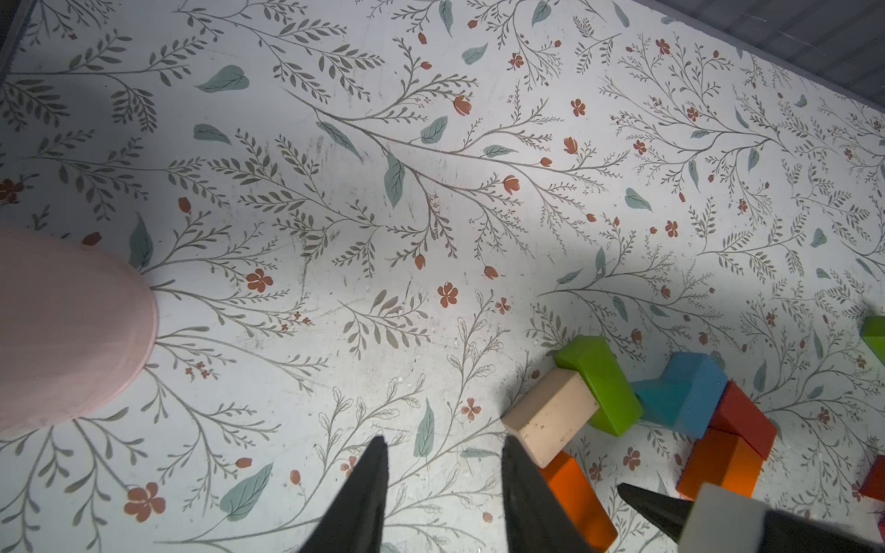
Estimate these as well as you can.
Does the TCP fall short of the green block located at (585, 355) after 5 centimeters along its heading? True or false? true
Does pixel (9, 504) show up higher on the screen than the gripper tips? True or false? false
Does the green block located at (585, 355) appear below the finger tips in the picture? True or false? false
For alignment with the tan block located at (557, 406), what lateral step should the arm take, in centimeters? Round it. right 8 centimeters
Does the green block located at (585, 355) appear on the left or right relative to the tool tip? right
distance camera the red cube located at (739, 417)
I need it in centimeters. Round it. 25 centimeters
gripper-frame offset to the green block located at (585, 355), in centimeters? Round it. right 10 centimeters, down 6 centimeters and forward 11 centimeters
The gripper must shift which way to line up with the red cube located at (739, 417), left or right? right
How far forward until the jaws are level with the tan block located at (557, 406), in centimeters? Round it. 9 centimeters
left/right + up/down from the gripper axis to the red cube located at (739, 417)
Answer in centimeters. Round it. right 24 centimeters and down 12 centimeters
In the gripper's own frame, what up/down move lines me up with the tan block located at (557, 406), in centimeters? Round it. down 8 centimeters
